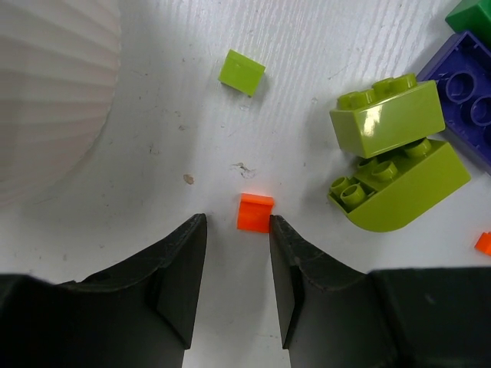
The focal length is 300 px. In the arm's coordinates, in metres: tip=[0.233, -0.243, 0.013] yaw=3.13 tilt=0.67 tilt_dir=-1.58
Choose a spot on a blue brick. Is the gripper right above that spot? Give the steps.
Blue brick: at (459, 68)
Where the gripper would land: (235, 220)
Error right in the image ≈ 0.097 m
Error up in the image ≈ 0.070 m
Image right, in the arm's axes = (cos(yaw), sin(yaw)) = (cos(3.13), sin(3.13)) = (-1.000, 0.012)
Image up, in the arm's axes = (-sin(yaw), cos(yaw)) = (-0.012, -1.000)
Move = error right × image right + error up × image up = 0.097 × (-1.000, 0.012) + 0.070 × (-0.012, -1.000) = (-0.098, -0.069) m
Target = tip + move = (0.233, -0.243) + (-0.098, -0.069) = (0.135, -0.312) m
Length of the move = √((-0.098)² + (-0.069)²) = 0.120 m
Lined up (within 0.02 m)? 0.120 ≥ 0.02, so no
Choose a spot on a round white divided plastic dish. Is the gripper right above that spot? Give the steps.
Round white divided plastic dish: at (60, 45)
Where the gripper would land: (235, 220)
Error right in the image ≈ -0.038 m
Error up in the image ≈ 0.068 m
Image right, in the arm's axes = (cos(yaw), sin(yaw)) = (cos(3.13), sin(3.13)) = (-1.000, 0.012)
Image up, in the arm's axes = (-sin(yaw), cos(yaw)) = (-0.012, -1.000)
Move = error right × image right + error up × image up = -0.038 × (-1.000, 0.012) + 0.068 × (-0.012, -1.000) = (0.037, -0.068) m
Target = tip + move = (0.233, -0.243) + (0.037, -0.068) = (0.270, -0.311) m
Length of the move = √(0.037² + (-0.068)²) = 0.077 m
Lined up (within 0.02 m)? 0.077 ≥ 0.02, so no
